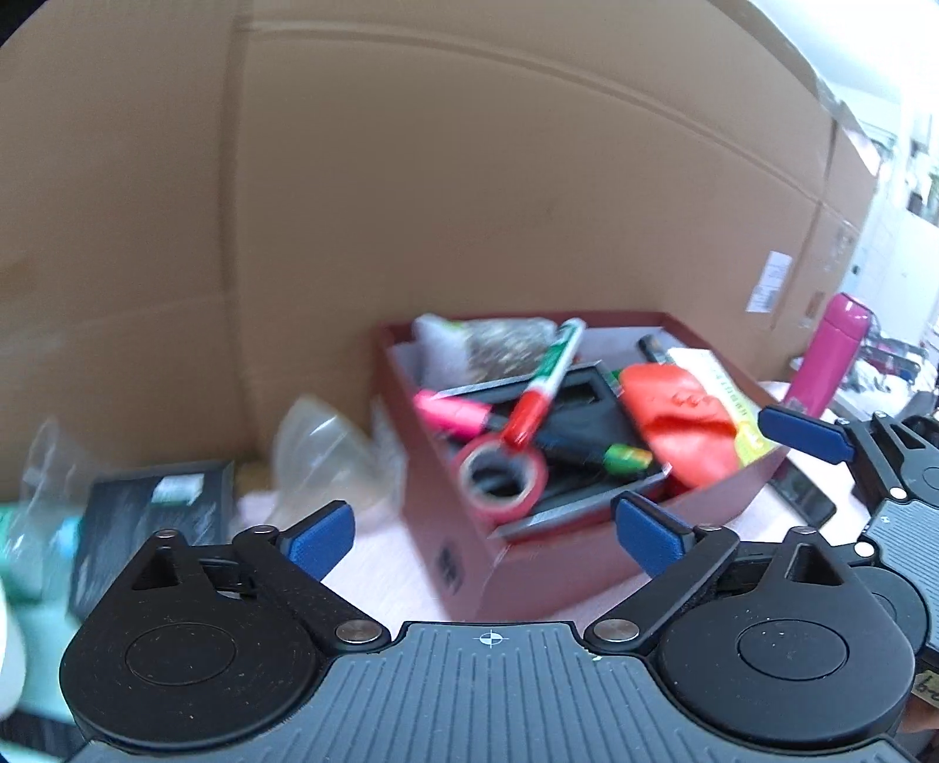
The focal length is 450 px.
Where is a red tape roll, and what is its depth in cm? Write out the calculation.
Position in the image: (526, 467)
Edge pixels: (482, 435), (525, 515)
Size in pixels = √((525 − 482)² + (515 − 435)²) = 91 px
Actual size ≈ 4.8 cm
Depth = focal length × actual size ÷ size in pixels = 450 × 4.8 ÷ 91 = 23.7 cm
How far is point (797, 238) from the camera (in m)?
0.455
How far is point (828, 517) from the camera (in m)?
0.332
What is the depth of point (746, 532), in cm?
32.3
